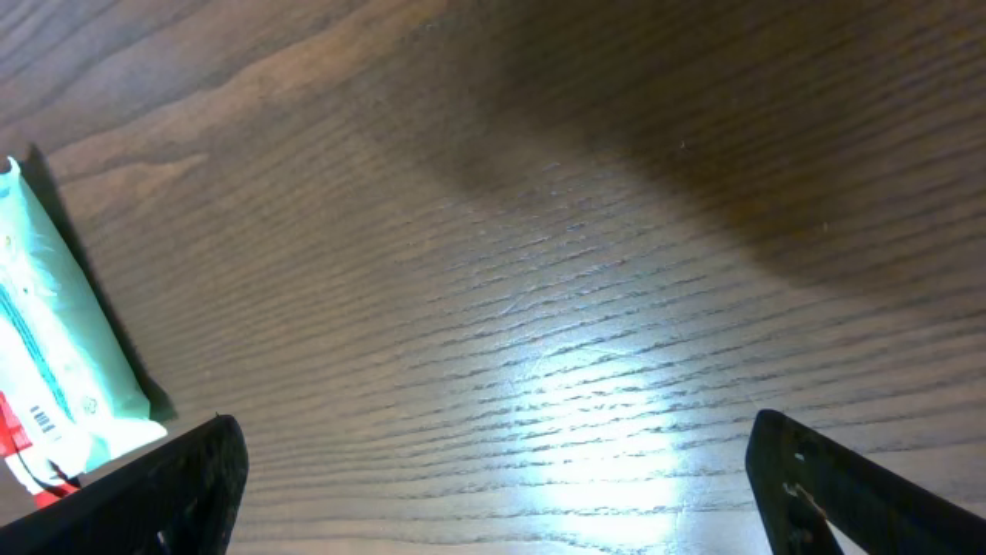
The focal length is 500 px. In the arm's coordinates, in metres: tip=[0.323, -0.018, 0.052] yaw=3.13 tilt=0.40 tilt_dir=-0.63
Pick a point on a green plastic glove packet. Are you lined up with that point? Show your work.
Green plastic glove packet: pixel (73, 395)
Where the gripper would land: (558, 348)
Error right in the image: about -0.208 m
Error up in the image: about -0.041 m
Image right, in the arm's axes = (cos(yaw), sin(yaw)) = (cos(3.13), sin(3.13)) = (-1.000, 0.012)
Image up, in the arm's axes = (-sin(yaw), cos(yaw)) = (-0.012, -1.000)
Move = error right * image right + error up * image up = -0.208 * (-1.000, 0.012) + (-0.041) * (-0.012, -1.000) = (0.208, 0.039) m
Goal = tip + move = (0.323, -0.018) + (0.208, 0.039) = (0.531, 0.021) m
Distance to move = sqrt(0.208^2 + 0.039^2) = 0.212 m
Lined up (within 0.02 m)? 0.212 >= 0.02, so no
